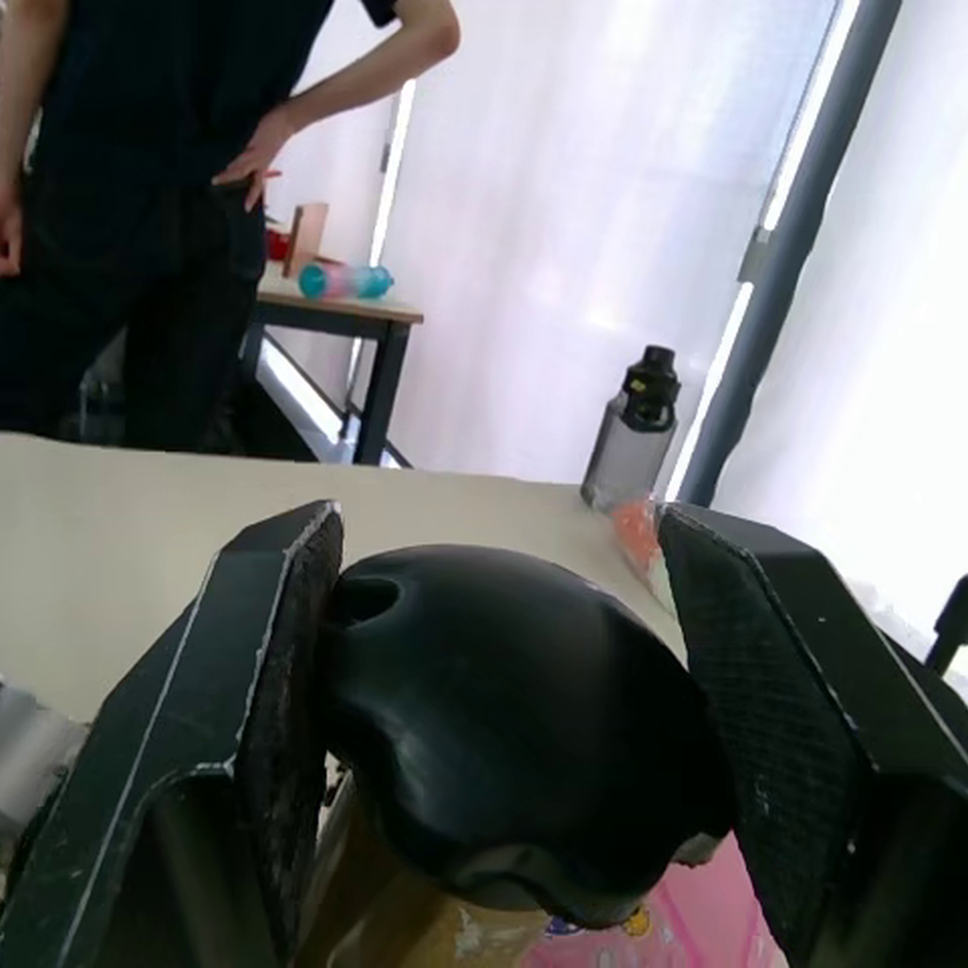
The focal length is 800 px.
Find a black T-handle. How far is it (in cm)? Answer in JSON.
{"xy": [515, 729], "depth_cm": 7.0}
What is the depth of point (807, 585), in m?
0.071
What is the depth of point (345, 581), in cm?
9.1
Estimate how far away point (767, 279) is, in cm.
103.5
